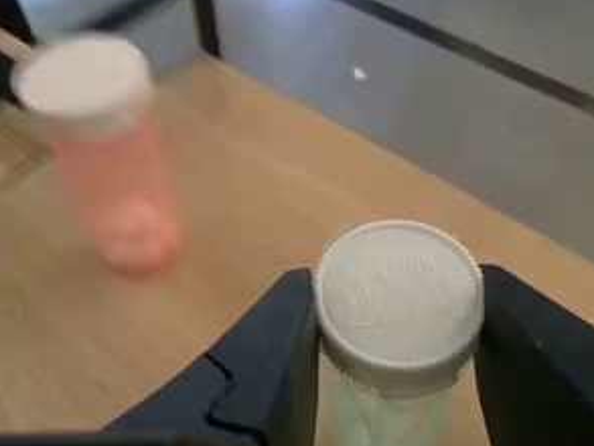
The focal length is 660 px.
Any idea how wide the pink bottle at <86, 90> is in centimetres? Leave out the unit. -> 2.4
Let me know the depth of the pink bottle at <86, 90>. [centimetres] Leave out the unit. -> 13.3
